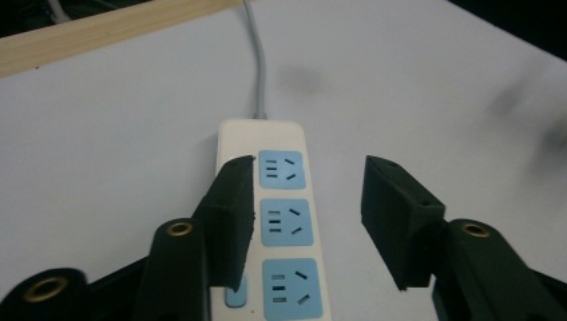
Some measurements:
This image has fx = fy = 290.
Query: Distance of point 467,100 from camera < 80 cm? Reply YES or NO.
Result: YES
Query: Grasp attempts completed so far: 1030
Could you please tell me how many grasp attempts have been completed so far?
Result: So far, 1030 grasp attempts have been completed.
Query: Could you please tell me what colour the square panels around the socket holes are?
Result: The square panels are light blue.
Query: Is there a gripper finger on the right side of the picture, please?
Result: Yes, there is a black gripper finger on the right side.
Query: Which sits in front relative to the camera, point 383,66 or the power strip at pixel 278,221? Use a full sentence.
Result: Comparing how far point 383,66 and the power strip at pixel 278,221 are from the camera, the nearer is the power strip at pixel 278,221.
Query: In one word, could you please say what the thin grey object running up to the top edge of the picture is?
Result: Cable.
